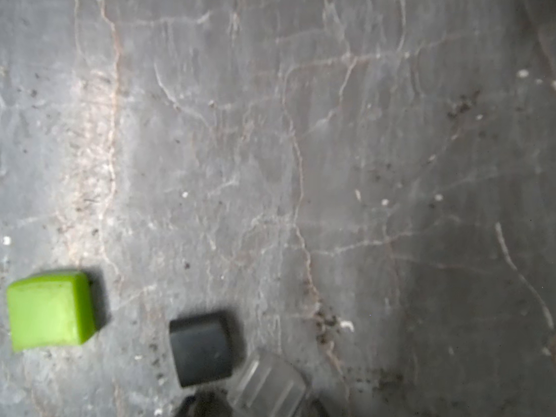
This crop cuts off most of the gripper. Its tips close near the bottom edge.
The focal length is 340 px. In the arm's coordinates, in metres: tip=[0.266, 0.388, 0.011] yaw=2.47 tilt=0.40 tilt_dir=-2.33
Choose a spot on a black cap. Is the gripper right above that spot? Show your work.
Black cap: pixel (202, 349)
Where the gripper would land: (260, 409)
Gap right in the image: about -0.016 m
Gap up in the image: about 0.018 m
Image right, in the arm's axes = (cos(yaw), sin(yaw)) = (cos(2.47), sin(2.47)) = (-0.783, 0.622)
Image up, in the arm's axes = (-sin(yaw), cos(yaw)) = (-0.622, -0.783)
Move = gap right * image right + gap up * image up = -0.016 * (-0.783, 0.622) + 0.018 * (-0.622, -0.783) = (0.001, -0.024) m
New position = tip + move = (0.266, 0.388) + (0.001, -0.024) = (0.267, 0.364) m
Distance to move = sqrt(0.001^2 + (-0.024)^2) = 0.024 m
Lined up (within 0.02 m)? 0.024 >= 0.02, so no
